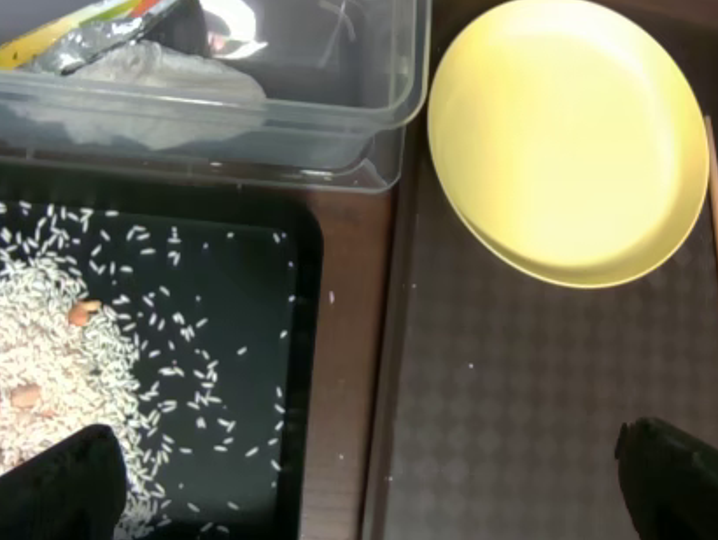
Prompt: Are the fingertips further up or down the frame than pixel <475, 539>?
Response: up

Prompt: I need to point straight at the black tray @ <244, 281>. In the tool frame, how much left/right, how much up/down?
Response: 67 mm to the left / 81 mm down

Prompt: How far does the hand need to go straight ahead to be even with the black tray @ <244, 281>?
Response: 203 mm

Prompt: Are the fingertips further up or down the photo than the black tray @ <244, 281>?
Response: down

